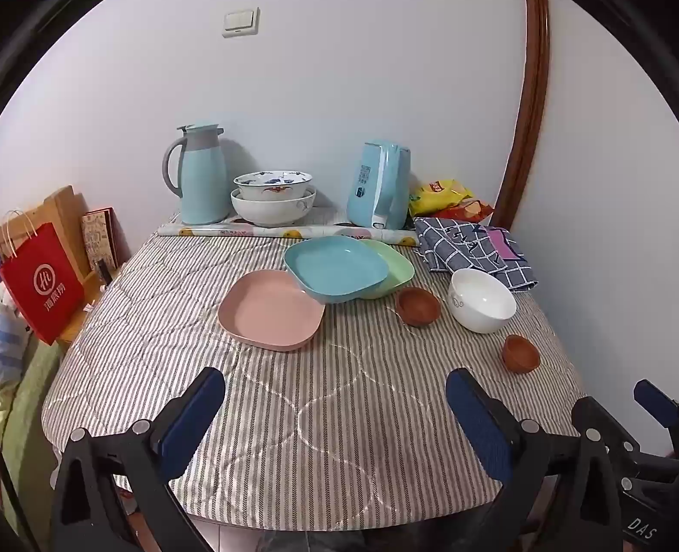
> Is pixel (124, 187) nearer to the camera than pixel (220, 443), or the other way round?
Pixel (220, 443).
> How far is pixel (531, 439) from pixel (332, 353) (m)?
0.29 m.
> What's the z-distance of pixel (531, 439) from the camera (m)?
0.05 m.
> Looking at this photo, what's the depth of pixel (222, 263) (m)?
0.46 m.
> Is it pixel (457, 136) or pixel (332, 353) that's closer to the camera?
Pixel (332, 353).
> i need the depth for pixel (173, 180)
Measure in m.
0.58 m.
